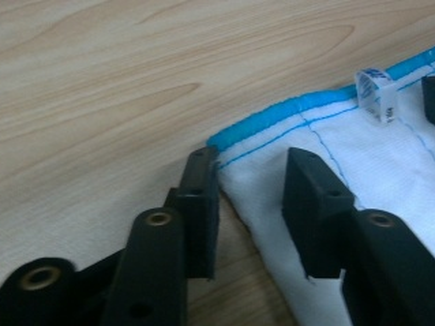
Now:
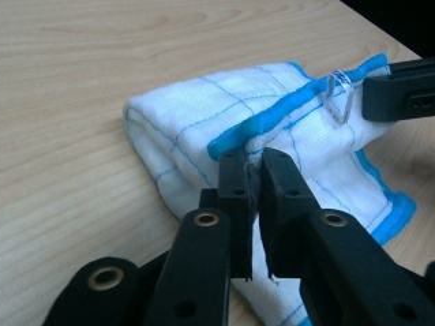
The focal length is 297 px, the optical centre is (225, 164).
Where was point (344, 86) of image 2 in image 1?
moved
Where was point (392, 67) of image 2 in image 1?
moved
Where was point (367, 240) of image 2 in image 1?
on the gripper
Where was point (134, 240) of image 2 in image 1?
out of view
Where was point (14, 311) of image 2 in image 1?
out of view
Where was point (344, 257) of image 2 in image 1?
on the gripper
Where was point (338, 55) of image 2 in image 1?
out of view
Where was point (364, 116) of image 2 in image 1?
moved
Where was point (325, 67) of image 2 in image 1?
out of view
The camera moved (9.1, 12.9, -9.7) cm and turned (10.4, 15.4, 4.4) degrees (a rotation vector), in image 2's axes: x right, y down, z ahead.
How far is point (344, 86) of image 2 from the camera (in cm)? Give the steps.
Same point in image 1: it moved, so can't triangulate
Depth by eye ≈ 13.1 cm
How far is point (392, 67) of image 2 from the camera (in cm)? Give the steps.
Same point in image 1: it moved, so can't triangulate
Depth by eye ≈ 15.2 cm
